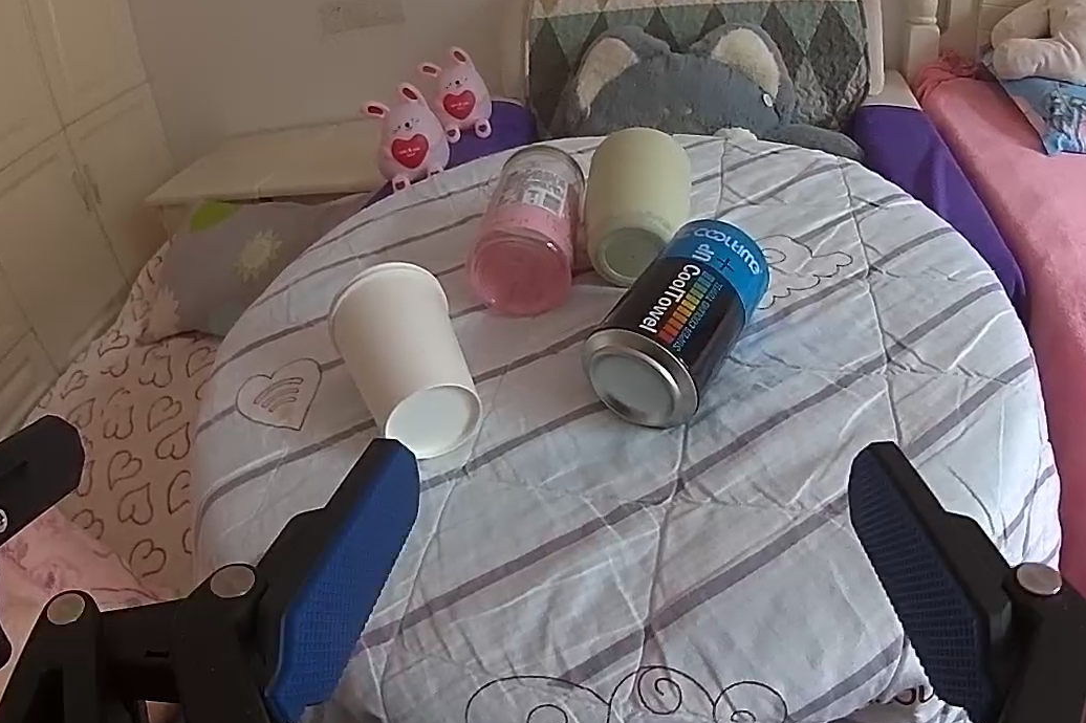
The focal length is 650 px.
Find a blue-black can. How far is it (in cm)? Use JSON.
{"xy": [656, 350], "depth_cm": 29.8}
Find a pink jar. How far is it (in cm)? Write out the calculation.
Location: (528, 232)
Opposite edges: (481, 222), (576, 238)
Size in pixels = sqrt((576 - 481)^2 + (238 - 222)^2) = 96 px
Real size: about 6.1 cm
Depth = focal length * real size / size in pixels = 650 * 6.1 / 96 = 41.3 cm
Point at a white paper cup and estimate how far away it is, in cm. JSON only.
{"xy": [389, 322], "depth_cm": 32.4}
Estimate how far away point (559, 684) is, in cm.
21.7
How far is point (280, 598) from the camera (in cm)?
6.7
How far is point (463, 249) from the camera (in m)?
0.499
